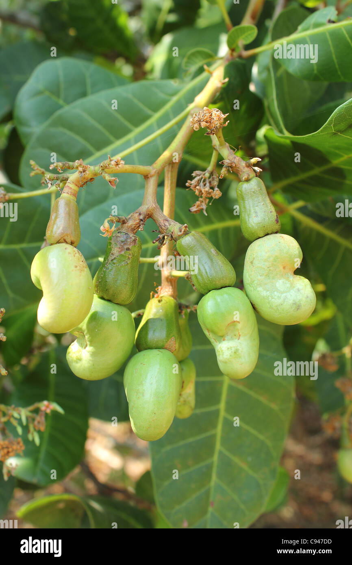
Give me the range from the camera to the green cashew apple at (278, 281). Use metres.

About 0.274 m.

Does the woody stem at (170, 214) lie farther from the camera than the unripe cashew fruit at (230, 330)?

Yes.

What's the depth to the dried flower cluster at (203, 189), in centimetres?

About 30.3 cm.

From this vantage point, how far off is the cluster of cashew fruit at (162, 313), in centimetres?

About 29.8 cm.

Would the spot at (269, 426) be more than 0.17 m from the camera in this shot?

Yes.

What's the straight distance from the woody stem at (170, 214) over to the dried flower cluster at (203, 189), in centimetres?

About 2.3 cm.

